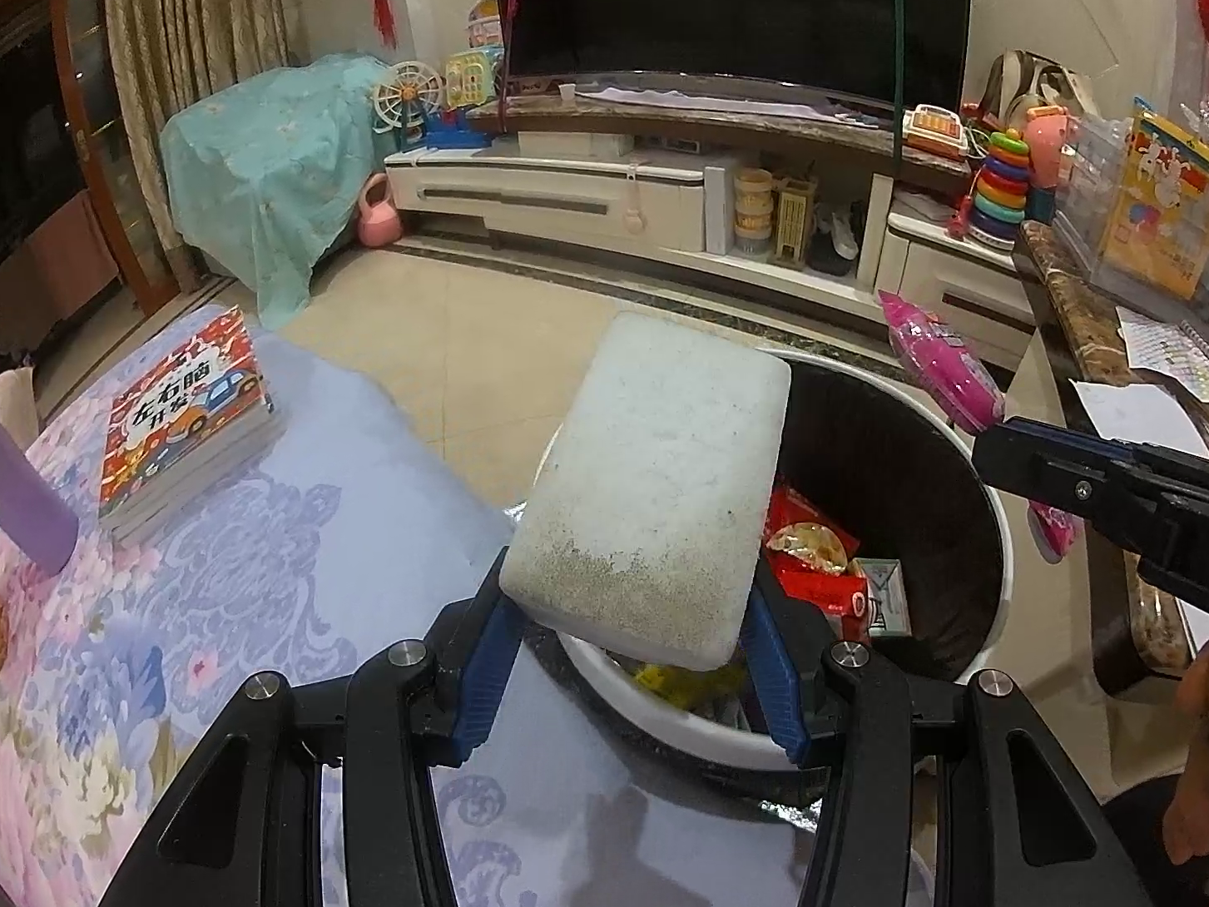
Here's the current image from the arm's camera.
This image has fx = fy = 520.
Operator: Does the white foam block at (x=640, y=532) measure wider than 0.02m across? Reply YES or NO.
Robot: YES
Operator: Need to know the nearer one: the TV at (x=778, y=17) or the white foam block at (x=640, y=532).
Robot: Between the TV at (x=778, y=17) and the white foam block at (x=640, y=532), the one more in the foreground is the white foam block.
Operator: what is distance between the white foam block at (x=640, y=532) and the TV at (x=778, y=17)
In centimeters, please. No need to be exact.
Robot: The real-world distance between the white foam block at (x=640, y=532) and the TV at (x=778, y=17) is approximately 121cm.
